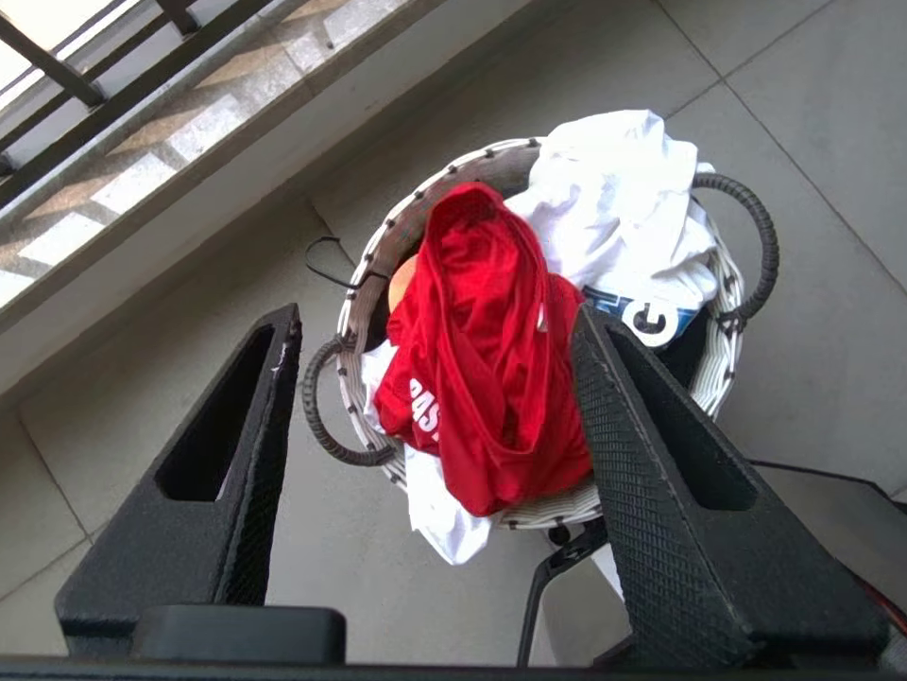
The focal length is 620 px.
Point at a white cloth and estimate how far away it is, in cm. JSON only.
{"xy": [451, 528], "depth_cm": 54.7}
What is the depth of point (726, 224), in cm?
89.5
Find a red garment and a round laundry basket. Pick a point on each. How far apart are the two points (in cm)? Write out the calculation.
Red garment: pixel (476, 393), depth ~ 48.8 cm
Round laundry basket: pixel (497, 166), depth ~ 62.6 cm
Difference across the image ~ 22.5 cm
Depth difference = 62.6 - 48.8 = 13.8 cm
Total distance = sqrt(difference across the image**2 + depth difference**2) = sqrt(22.5**2 + 13.8**2) = 26.4 cm
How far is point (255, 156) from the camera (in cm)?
81.5
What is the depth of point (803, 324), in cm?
87.6
